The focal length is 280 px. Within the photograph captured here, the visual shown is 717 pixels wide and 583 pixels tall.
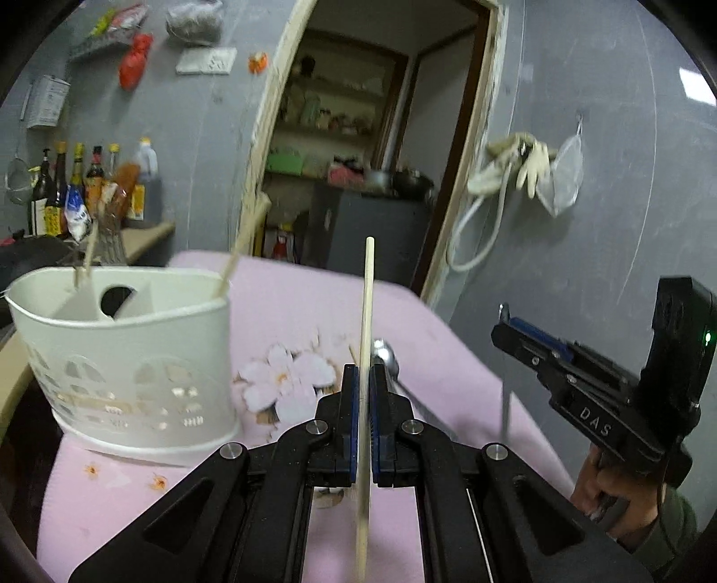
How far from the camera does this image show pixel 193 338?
12.1 cm

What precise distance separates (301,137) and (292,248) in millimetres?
867

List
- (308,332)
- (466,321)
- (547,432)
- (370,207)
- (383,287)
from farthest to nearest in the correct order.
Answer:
1. (370,207)
2. (466,321)
3. (547,432)
4. (383,287)
5. (308,332)

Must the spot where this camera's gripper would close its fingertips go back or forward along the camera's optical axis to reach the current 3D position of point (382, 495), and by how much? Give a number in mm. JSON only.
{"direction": "forward", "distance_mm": 39}

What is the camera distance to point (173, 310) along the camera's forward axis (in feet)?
0.364

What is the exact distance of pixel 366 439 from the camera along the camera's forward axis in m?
0.099

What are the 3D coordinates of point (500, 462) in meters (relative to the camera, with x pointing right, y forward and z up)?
(0.038, 0.058, -0.043)

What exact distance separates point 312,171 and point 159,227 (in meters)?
1.458

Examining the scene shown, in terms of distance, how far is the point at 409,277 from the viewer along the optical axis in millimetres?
1454

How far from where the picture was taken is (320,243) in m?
1.349

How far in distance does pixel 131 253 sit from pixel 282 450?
0.594 meters

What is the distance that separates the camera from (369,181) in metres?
1.421

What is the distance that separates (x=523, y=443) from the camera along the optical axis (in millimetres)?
233

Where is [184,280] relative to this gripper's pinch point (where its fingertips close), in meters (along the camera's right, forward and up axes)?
(-0.115, 0.023, 0.050)

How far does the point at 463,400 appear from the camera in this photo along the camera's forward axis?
0.946ft

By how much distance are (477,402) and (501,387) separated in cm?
6.1

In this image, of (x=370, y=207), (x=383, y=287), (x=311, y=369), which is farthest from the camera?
(x=370, y=207)

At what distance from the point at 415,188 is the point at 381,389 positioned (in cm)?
134.0

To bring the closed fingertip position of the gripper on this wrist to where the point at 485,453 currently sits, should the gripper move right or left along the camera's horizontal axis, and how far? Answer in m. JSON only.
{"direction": "right", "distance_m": 0.035}

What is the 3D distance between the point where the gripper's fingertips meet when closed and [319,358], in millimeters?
181

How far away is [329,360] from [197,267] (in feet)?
0.947

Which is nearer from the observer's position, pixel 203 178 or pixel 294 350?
pixel 294 350

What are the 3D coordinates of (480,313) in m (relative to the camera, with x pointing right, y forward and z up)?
(0.449, 0.956, -0.040)

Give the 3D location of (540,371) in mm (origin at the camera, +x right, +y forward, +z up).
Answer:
(108, 135, -41)

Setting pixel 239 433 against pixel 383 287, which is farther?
pixel 383 287

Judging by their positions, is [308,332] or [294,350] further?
[308,332]

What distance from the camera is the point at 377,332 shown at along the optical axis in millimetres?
387
